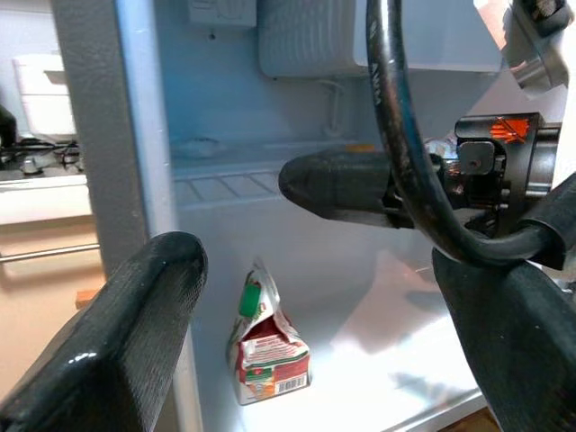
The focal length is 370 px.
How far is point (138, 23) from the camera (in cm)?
14.6
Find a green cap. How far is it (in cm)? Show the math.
Position in the image: (250, 296)
Edges: (245, 316), (254, 284)
Apparent size = √((254 − 245)² + (316 − 284)²) = 33 px
Physical size ≈ 3.0 cm
Depth = focal length × physical size ÷ apparent size = 370 × 3.0 ÷ 33 = 33.6 cm
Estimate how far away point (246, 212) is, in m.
0.328
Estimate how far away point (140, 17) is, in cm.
14.5
